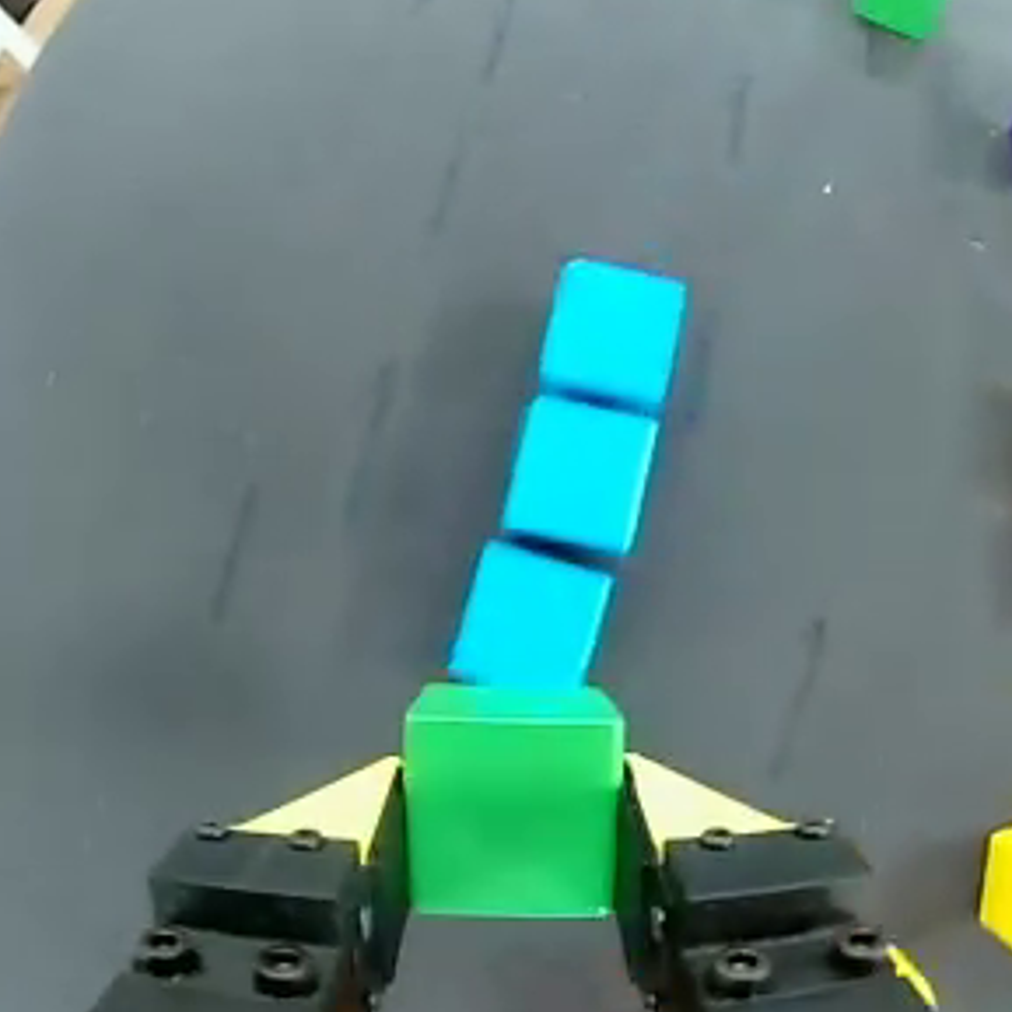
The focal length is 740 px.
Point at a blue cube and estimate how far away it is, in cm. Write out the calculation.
Position in the image: (611, 330)
Endpoints: (549, 319), (675, 351)
Size in pixels = √((675 − 549)² + (351 − 319)²) = 130 px
True size ≈ 3.1 cm
Depth = focal length × true size ÷ size in pixels = 740 × 3.1 ÷ 130 = 17.6 cm
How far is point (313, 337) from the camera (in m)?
0.21
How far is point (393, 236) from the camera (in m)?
0.21
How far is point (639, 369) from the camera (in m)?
0.17
